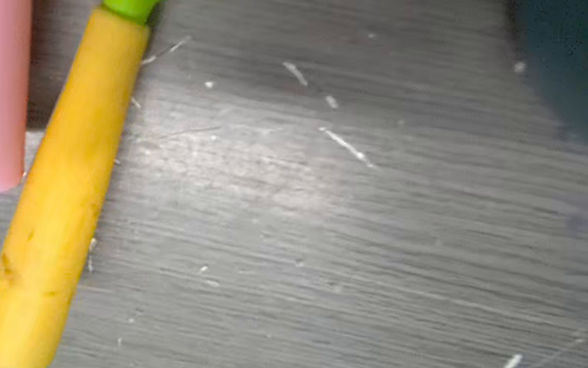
> Which object lies further away from the lens, point (472,353) or point (576,171)?
point (472,353)
> Tell me how far it is between point (311,3) and point (115,248). No need to be exact.
4 inches
> Depth estimate for point (318,198), please. No need to be exact.
7 inches
> Point (494,326) and point (318,198): distance? No need to be exact.
3 inches
> I want to know how far point (576,171) is from point (472,353). No need to be exact.
3 inches
> Say the depth of point (494,326). No need to be exact.
8 inches
> Pick the nearer of point (115,248) and point (311,3).
point (311,3)
> depth of point (415,315)
No need to be exact.
7 inches
